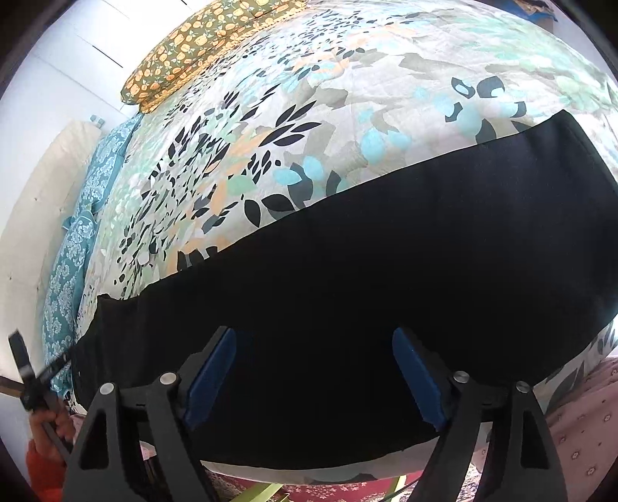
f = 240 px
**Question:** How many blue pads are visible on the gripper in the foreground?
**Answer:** There are two blue pads visible on the gripper in the foreground.

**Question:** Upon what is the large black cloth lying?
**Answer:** The large black cloth is lying on a bedspread with a leaf pattern.

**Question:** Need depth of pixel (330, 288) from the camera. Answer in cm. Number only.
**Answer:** 13.7

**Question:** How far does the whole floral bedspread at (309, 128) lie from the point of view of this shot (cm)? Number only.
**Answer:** 21.3

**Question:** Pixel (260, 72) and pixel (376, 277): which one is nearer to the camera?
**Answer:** pixel (376, 277)

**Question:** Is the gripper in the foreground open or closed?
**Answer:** It is open.

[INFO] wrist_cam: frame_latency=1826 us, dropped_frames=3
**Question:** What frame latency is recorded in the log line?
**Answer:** 1826 us

